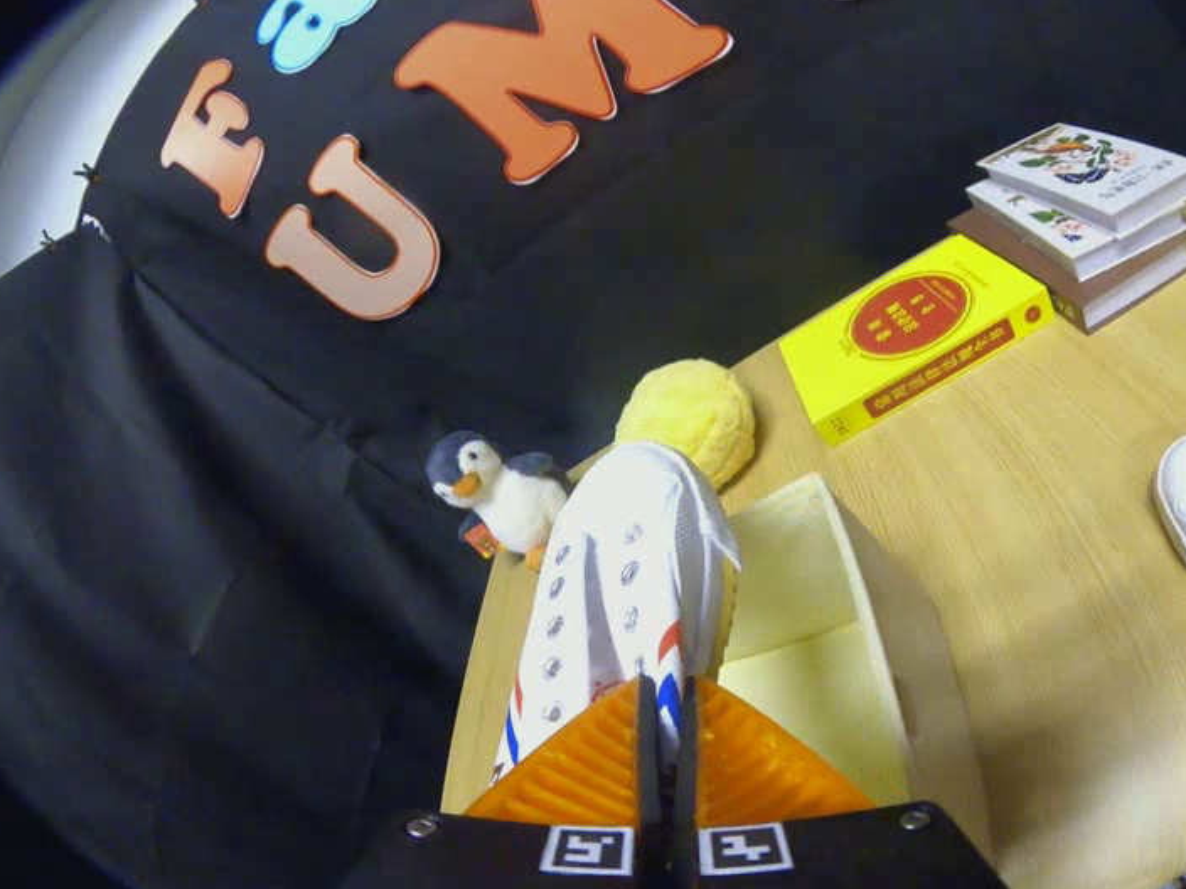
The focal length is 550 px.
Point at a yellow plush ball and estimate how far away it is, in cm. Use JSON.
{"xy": [688, 411], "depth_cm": 52.9}
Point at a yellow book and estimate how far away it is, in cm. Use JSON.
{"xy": [957, 302], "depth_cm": 46.8}
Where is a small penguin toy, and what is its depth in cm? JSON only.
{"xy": [507, 492], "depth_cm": 68.0}
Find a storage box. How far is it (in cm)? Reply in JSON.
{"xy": [838, 660], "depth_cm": 33.7}
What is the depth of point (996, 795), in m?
0.205
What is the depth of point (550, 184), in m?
0.659
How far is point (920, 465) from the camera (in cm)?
42.9
